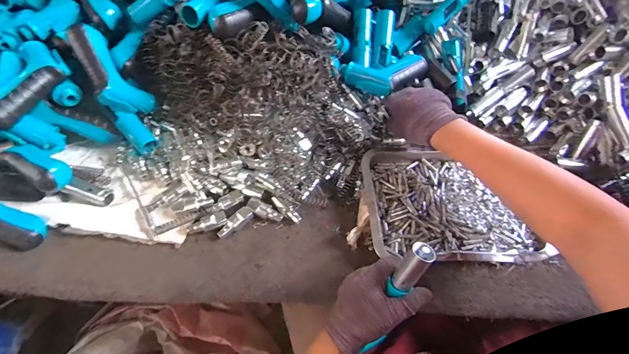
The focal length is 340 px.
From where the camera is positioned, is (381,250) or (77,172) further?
(77,172)

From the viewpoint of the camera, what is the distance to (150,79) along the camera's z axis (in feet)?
1.750

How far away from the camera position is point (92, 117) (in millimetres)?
504

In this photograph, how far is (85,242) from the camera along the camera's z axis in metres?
0.447

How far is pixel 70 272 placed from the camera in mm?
432

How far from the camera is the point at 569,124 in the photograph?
58.9cm

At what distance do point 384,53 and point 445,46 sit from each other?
11.5 cm

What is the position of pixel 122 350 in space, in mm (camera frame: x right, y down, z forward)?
(-397, 360, 695)

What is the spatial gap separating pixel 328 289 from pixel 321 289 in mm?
11

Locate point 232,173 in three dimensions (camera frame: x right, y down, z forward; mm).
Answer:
(-120, -5, 493)

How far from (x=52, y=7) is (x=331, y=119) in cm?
44.8

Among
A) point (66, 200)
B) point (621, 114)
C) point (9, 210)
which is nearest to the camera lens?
point (9, 210)

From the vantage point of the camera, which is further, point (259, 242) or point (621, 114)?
point (621, 114)

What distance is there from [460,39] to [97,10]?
579mm

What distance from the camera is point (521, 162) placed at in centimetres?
40.0

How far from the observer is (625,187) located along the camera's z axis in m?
0.536

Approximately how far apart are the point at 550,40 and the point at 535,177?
0.389 m

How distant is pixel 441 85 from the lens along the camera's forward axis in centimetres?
57.6

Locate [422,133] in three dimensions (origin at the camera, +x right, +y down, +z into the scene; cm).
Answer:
(15.4, -6.2, 47.6)

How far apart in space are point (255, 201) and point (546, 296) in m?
0.423

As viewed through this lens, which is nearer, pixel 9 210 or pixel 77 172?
pixel 9 210

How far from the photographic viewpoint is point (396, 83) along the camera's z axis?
51.9 cm

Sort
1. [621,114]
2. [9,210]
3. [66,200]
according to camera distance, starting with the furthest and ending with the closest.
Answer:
[621,114] → [66,200] → [9,210]
